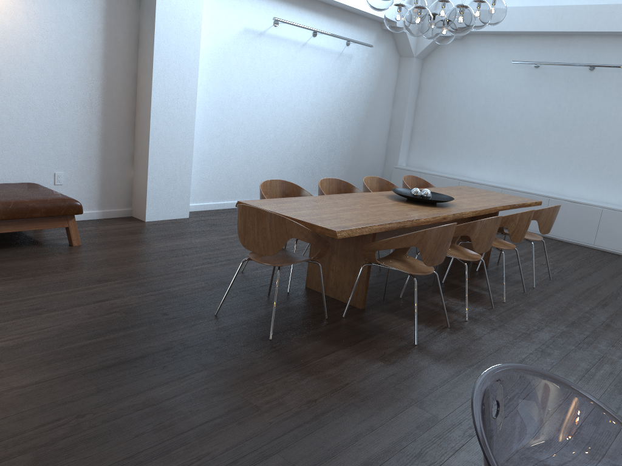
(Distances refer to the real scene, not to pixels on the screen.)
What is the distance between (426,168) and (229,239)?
5.19 meters

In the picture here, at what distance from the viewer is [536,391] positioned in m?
1.20

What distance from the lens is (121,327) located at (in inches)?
135

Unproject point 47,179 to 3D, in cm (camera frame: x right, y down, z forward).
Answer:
(-270, -55, 553)

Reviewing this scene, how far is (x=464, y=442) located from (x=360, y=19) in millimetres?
7433

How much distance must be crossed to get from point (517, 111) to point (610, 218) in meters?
2.27

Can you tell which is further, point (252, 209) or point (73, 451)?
point (252, 209)

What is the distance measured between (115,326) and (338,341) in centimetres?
144

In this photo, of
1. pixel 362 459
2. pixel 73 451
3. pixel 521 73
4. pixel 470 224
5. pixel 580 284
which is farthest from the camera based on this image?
pixel 521 73

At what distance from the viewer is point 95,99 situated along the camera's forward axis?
18.7 ft

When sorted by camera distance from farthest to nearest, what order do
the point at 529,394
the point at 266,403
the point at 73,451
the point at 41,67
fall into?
the point at 41,67 > the point at 266,403 > the point at 73,451 > the point at 529,394

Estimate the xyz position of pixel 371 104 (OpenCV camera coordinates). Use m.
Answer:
(1.05, -2.24, 9.36)

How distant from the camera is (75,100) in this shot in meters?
5.55

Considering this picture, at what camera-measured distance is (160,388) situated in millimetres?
2785

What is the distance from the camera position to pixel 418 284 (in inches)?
199

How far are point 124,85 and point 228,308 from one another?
3263 mm

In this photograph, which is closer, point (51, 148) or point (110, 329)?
point (110, 329)

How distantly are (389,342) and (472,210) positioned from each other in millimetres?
1829

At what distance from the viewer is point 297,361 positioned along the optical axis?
326 centimetres

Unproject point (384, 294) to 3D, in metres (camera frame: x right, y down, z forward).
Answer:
(0.60, 0.51, 4.43)

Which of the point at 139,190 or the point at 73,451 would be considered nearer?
the point at 73,451

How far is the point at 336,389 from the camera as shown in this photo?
9.79 feet

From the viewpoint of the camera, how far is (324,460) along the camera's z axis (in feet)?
7.80
